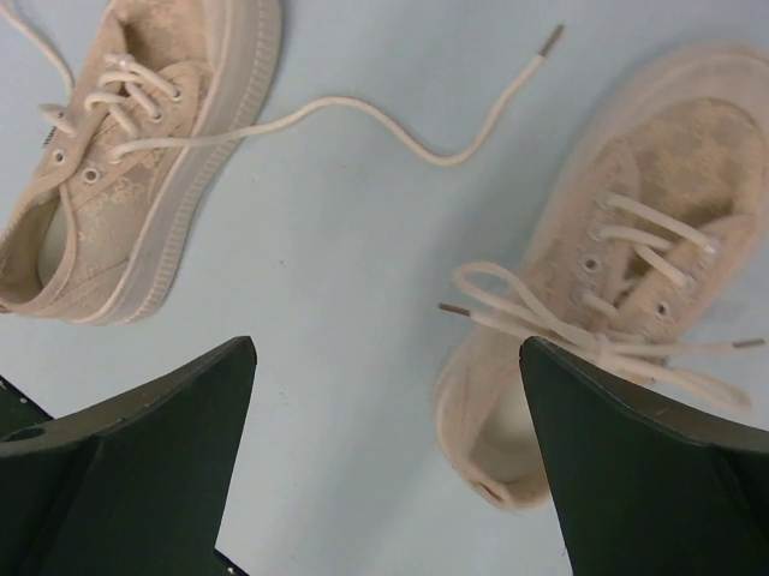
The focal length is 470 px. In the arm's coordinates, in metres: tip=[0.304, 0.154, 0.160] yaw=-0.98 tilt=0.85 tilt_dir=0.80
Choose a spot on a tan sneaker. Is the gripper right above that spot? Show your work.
Tan sneaker: at (180, 69)
Where the gripper would land: (440, 303)
Gap right in the image ≈ -0.133 m
Gap up in the image ≈ 0.130 m
Image right, in the arm's axes = (cos(yaw), sin(yaw)) = (cos(-0.98), sin(-0.98)) = (0.557, -0.830)
Image up, in the arm's axes = (-sin(yaw), cos(yaw)) = (0.830, 0.557)
Move = gap right × image right + gap up × image up = -0.133 × (0.557, -0.830) + 0.130 × (0.830, 0.557) = (0.034, 0.183) m
Target = tip + move = (0.304, 0.154) + (0.034, 0.183) = (0.338, 0.337) m
Distance to move = √(0.034² + 0.183²) = 0.186 m
Lined up (within 0.02 m)? 0.186 ≥ 0.02, so no
